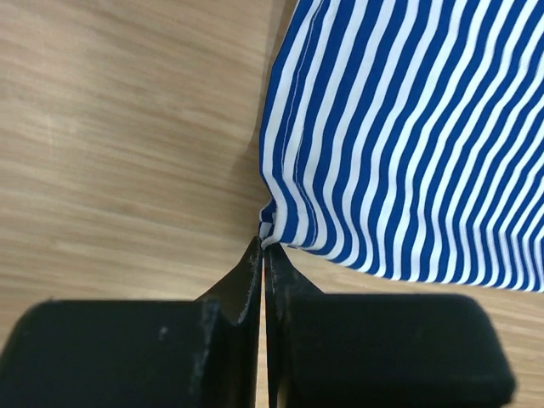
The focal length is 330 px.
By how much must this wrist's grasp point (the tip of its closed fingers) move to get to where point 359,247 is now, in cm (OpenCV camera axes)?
(4.3, 0.1, 0.3)

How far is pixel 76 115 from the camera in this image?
116 millimetres

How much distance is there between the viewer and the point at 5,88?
0.356 ft

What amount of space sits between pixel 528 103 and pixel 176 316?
0.168m

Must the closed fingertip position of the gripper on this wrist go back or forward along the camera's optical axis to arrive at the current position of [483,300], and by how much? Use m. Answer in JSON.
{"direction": "forward", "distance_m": 0.051}

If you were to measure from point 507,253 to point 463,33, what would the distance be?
11.8 cm

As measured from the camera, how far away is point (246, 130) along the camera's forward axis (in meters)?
0.129

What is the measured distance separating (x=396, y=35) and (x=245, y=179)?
7.8cm

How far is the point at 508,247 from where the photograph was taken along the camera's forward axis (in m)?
0.176

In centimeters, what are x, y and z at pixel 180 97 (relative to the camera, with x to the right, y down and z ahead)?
(-3.3, -3.9, 12.0)

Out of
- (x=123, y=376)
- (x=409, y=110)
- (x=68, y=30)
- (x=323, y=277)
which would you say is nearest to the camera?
(x=123, y=376)

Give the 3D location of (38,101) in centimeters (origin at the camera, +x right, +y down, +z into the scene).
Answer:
(-7.9, -3.5, 11.2)

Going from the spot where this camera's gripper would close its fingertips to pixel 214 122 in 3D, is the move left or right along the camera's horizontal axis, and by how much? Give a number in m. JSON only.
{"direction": "left", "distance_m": 0.019}

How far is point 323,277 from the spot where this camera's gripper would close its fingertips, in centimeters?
3.9

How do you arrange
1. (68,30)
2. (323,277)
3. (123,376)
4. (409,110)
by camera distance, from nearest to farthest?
(123,376)
(68,30)
(409,110)
(323,277)

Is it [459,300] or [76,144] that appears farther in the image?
[76,144]

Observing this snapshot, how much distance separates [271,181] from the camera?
0.133 m

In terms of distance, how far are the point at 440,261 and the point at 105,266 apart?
0.158m

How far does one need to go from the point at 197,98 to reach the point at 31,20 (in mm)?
54

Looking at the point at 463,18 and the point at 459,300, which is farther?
the point at 463,18

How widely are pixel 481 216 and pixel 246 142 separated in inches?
4.83

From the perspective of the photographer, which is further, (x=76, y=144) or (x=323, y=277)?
(x=323, y=277)

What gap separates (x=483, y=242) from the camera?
171mm

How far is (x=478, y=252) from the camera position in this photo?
17.1 cm

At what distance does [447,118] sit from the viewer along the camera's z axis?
0.450 ft

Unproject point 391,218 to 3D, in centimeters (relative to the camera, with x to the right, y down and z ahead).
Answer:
(5.4, 0.6, 15.2)

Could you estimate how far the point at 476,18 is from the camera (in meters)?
0.122
